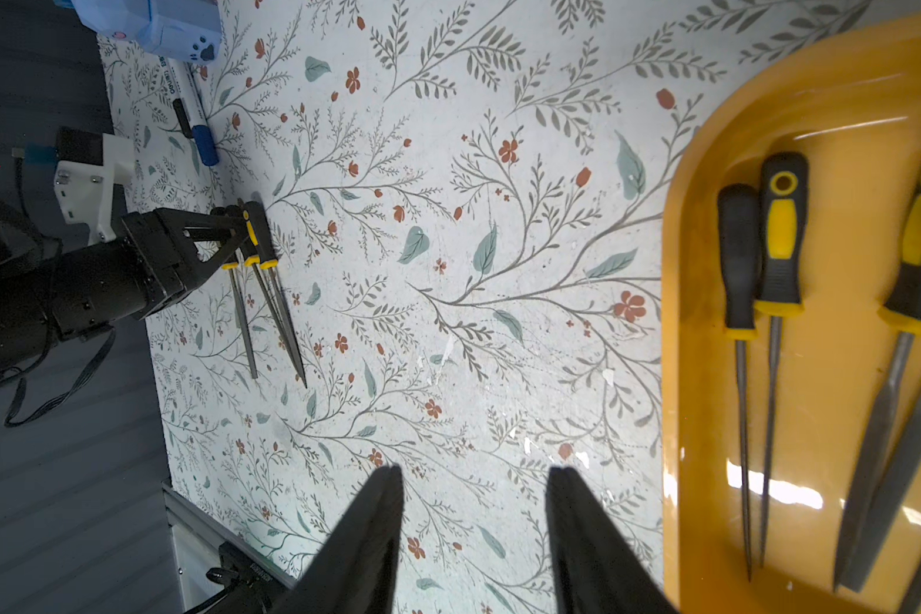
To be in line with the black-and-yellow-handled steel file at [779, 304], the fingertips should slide 4.9 inches to the right.
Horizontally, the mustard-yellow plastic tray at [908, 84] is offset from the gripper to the right.
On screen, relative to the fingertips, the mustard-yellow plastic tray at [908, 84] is higher.
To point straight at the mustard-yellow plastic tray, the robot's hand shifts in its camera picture up.
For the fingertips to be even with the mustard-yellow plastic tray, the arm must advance 3.2 inches.
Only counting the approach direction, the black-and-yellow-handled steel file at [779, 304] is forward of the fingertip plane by 3.0 inches.
